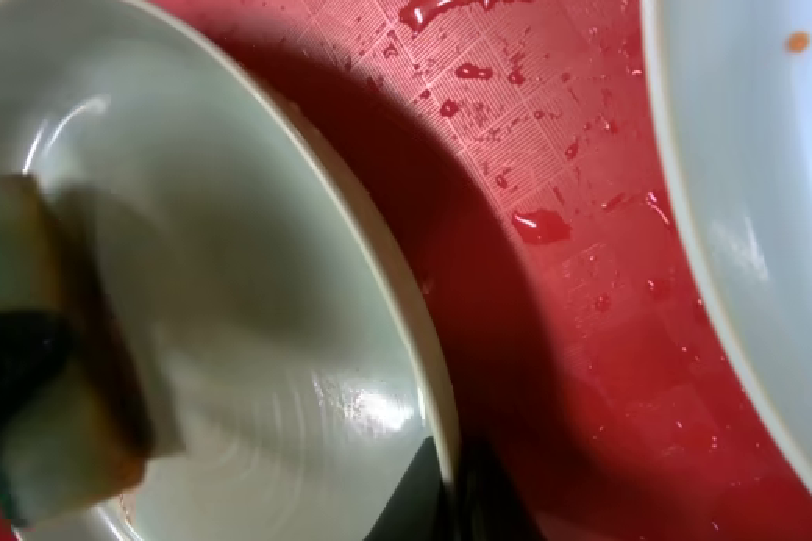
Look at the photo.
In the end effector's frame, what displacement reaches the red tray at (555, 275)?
right by 0.017 m, then up by 0.035 m, then forward by 0.006 m
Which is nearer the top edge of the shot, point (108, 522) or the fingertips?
the fingertips
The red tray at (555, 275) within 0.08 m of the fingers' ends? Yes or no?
yes
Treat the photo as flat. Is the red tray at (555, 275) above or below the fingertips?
above
